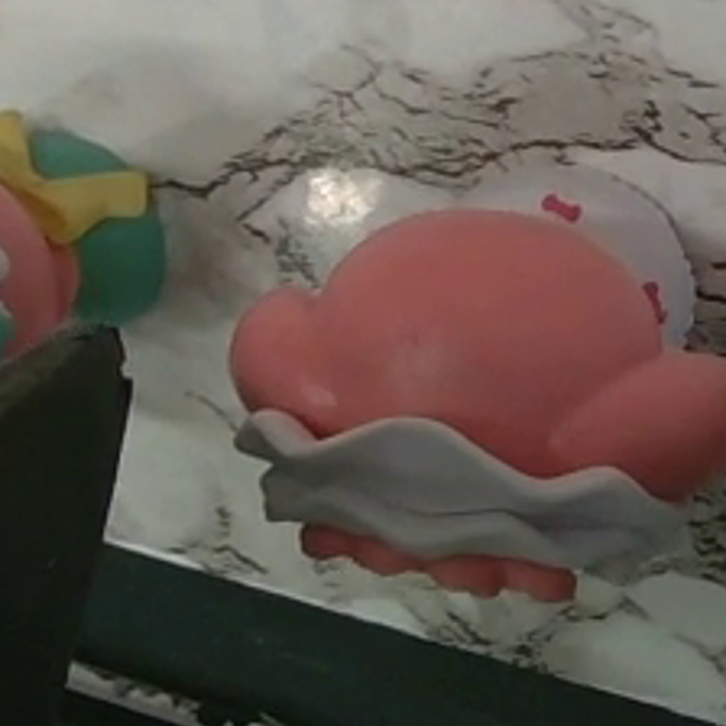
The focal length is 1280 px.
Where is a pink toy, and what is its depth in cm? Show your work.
Position in the image: (484, 413)
Edge pixels: (400, 225), (573, 588)
Span in the image = sqrt((573 - 400)**2 + (588 - 225)**2) = 402 px
Real span ~ 4.2 cm
Distance from the camera = focal length * real span / span in the image = 1280 * 4.2 / 402 = 13.4 cm
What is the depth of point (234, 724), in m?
0.212
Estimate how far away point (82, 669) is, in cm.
21.9
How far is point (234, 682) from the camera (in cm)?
21.0
